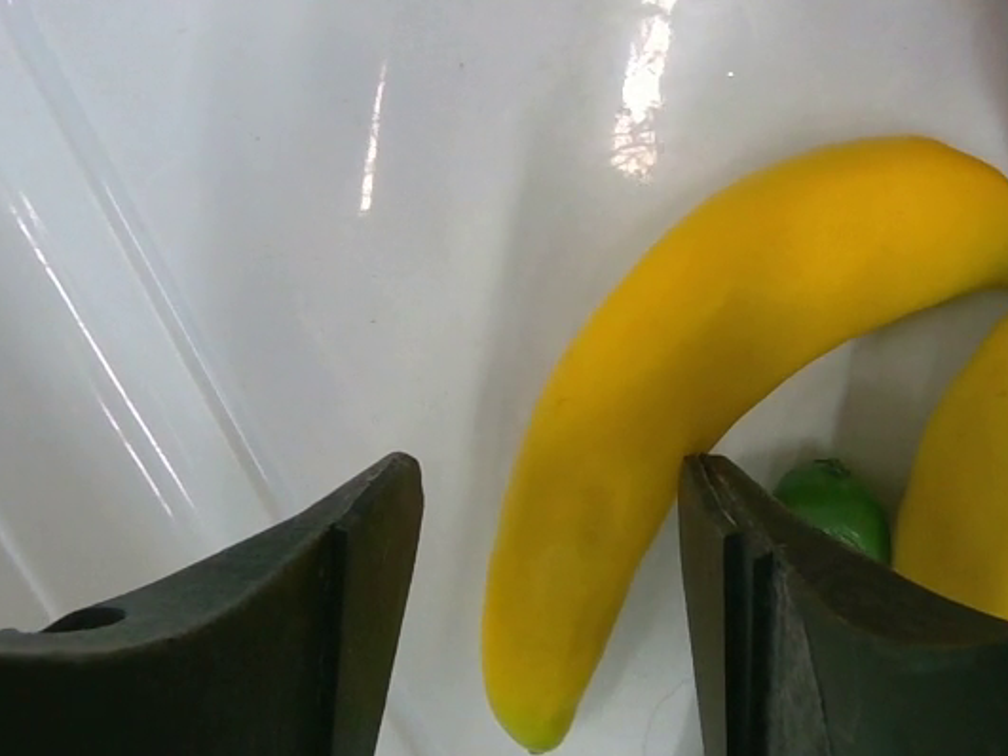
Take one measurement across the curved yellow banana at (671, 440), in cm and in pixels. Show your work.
Physical span ≈ 11.5 cm
Opposite edges: (487, 586), (1003, 178)
Span in pixels = √((1003 - 487)² + (586 - 178)²) = 658 px
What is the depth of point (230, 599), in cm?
8.1
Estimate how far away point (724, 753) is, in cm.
10.5
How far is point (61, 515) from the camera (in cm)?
21.3
